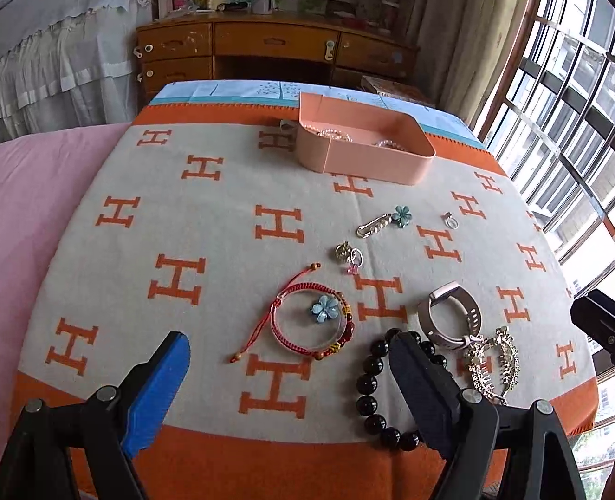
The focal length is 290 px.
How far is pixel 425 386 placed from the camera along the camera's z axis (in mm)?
80

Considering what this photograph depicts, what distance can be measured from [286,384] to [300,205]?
0.576 feet

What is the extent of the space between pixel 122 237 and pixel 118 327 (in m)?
0.095

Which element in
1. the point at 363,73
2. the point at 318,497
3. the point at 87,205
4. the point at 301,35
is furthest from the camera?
the point at 363,73

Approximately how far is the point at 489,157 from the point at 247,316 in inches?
21.19

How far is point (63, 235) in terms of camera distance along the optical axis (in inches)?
8.80

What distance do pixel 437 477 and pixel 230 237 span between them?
0.272 m

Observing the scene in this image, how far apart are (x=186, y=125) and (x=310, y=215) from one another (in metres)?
0.246

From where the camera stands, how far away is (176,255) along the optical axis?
0.233 m

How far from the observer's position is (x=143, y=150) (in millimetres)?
320

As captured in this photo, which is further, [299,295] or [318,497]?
[299,295]

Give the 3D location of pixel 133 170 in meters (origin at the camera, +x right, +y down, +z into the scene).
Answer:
(-0.210, -0.100, 0.294)

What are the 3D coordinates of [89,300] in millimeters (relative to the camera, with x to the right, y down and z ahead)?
(-187, 42, 191)

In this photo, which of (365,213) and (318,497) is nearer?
(318,497)

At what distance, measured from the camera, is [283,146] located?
0.355 metres

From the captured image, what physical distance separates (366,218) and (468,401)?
0.241 metres

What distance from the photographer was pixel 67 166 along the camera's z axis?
18.16 inches

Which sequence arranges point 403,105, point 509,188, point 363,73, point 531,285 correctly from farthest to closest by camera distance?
point 363,73
point 403,105
point 509,188
point 531,285

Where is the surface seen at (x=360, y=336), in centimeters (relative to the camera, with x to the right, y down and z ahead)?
(4.3, 6.7, 21.5)

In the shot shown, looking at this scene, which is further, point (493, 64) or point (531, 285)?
point (493, 64)

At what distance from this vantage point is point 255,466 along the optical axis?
145 millimetres

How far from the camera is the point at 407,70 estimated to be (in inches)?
39.25

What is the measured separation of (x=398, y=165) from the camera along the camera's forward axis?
12.57 inches
